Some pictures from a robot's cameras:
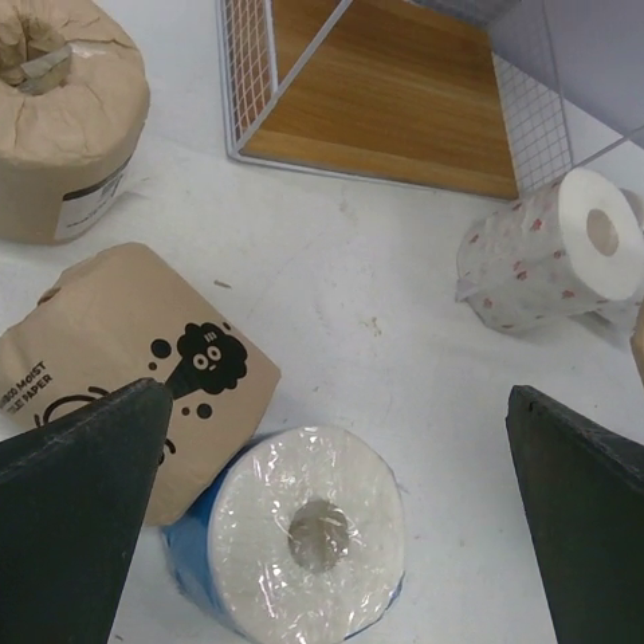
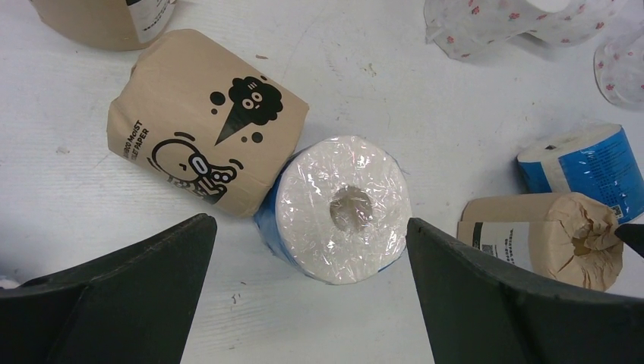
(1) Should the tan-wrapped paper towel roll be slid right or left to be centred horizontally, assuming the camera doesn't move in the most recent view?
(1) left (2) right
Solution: (1)
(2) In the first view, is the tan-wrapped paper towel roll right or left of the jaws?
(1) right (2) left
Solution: (2)
